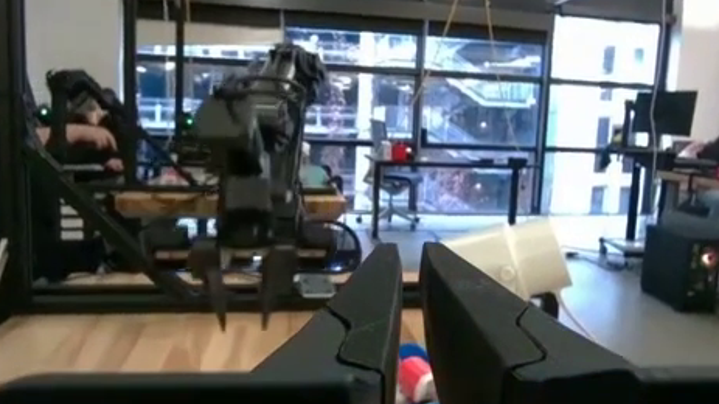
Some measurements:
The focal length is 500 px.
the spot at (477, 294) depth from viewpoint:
0.3 feet
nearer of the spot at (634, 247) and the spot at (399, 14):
the spot at (634, 247)
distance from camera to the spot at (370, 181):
14.5 feet
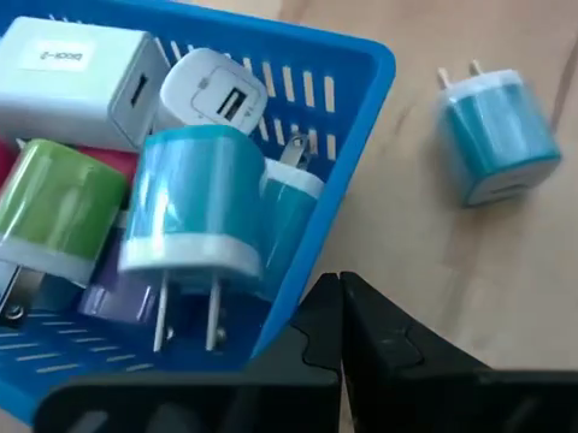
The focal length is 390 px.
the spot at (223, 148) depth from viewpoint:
0.3 feet
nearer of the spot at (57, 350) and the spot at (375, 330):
the spot at (375, 330)
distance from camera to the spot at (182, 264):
0.3 feet
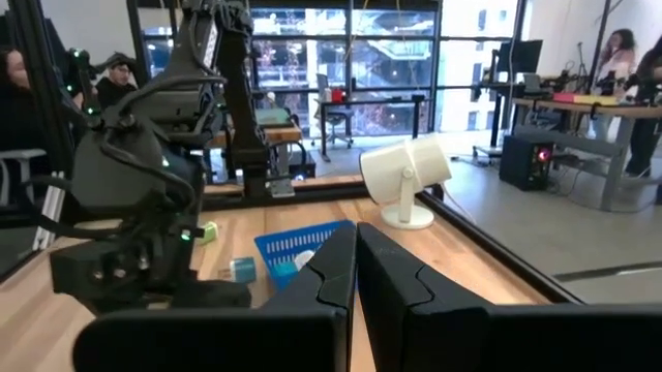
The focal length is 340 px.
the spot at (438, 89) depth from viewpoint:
14.6 feet
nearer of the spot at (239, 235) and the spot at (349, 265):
the spot at (349, 265)
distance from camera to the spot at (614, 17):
10.8 feet
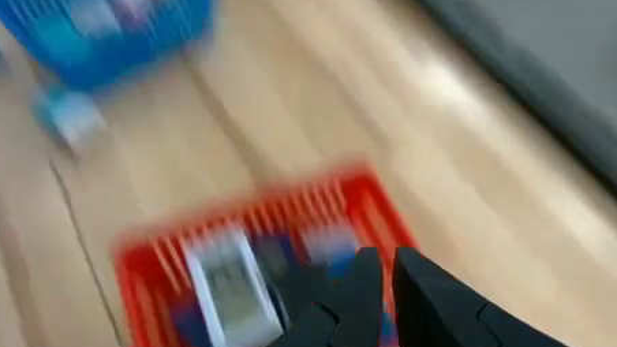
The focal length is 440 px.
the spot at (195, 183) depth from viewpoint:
1.1 feet
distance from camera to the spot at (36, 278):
1.0 feet
